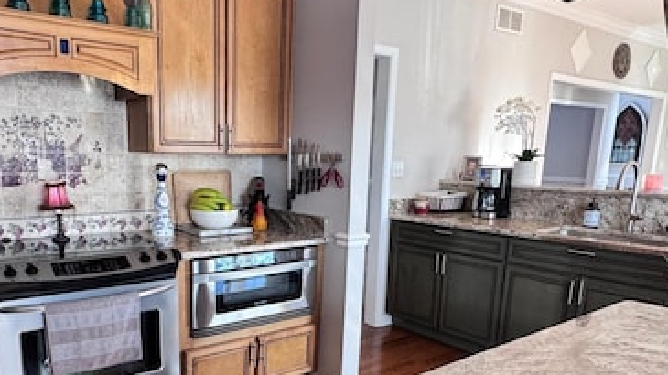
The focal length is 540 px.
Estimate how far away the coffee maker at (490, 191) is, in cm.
401.2
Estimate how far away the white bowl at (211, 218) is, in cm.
293.0
